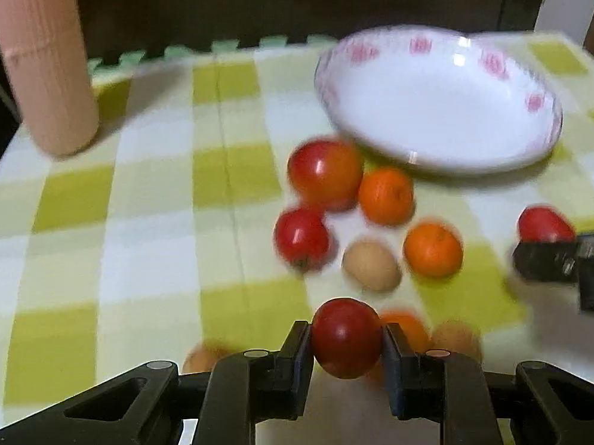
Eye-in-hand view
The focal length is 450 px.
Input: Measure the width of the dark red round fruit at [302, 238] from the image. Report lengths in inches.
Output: about 1.1 inches
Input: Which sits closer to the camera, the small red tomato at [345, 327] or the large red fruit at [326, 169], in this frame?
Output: the small red tomato
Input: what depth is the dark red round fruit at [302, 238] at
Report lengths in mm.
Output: about 224 millimeters
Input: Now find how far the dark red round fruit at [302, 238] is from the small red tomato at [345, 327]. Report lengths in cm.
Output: about 8.7 centimeters
